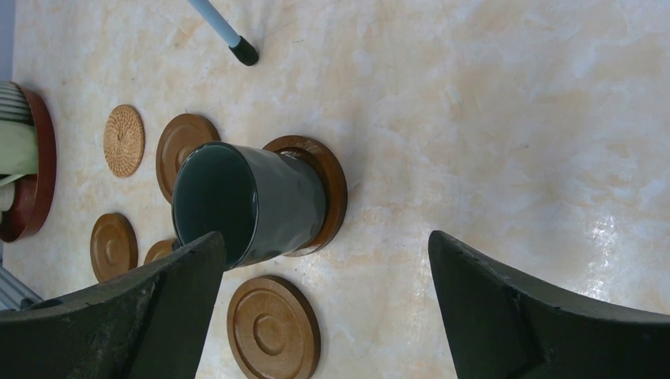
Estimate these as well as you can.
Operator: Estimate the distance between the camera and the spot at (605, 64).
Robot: roughly 20.0 cm
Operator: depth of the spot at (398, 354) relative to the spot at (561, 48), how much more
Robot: roughly 5.6 cm
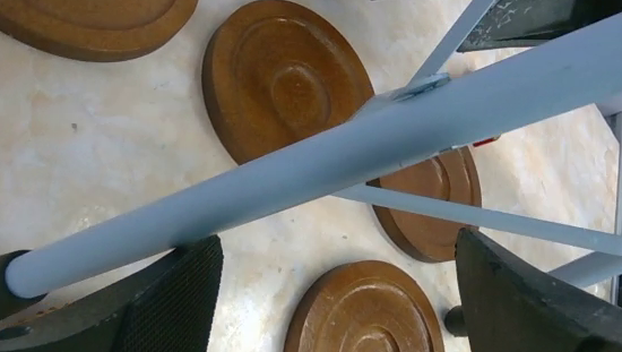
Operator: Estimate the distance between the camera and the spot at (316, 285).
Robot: roughly 24.5 cm
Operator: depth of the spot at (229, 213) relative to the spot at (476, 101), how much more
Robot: roughly 2.6 cm
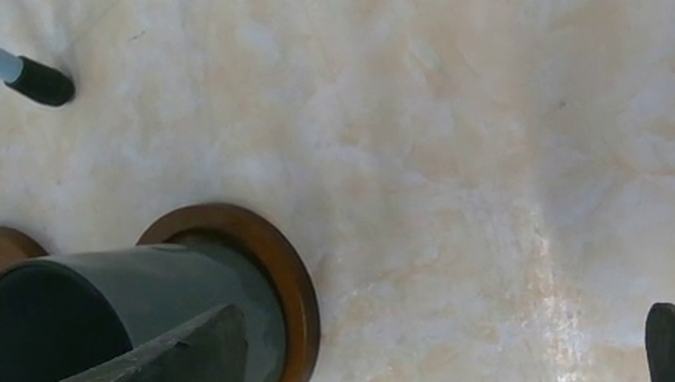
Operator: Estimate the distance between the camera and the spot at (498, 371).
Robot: roughly 26.6 cm
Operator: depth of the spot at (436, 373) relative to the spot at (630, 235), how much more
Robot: roughly 4.6 cm
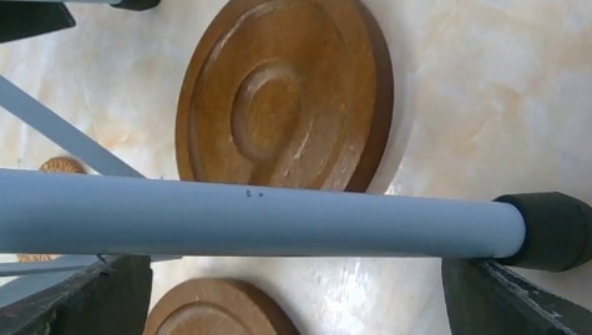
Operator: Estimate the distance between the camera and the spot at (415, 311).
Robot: roughly 16.8 cm
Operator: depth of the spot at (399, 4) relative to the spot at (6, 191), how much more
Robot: roughly 10.5 cm
